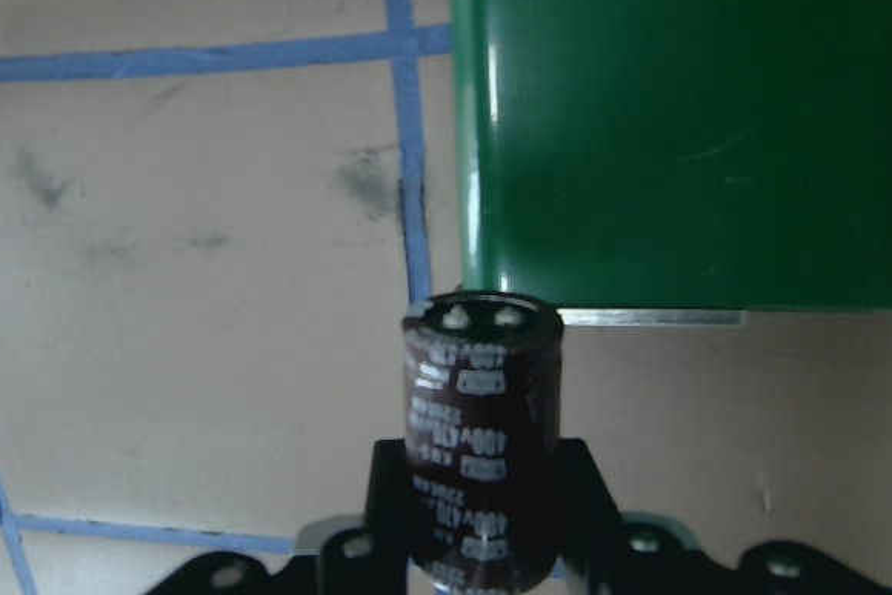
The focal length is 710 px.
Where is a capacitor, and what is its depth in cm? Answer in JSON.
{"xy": [482, 349], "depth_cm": 12.0}
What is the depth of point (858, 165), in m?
0.193
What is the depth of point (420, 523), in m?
0.130
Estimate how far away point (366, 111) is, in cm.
27.6
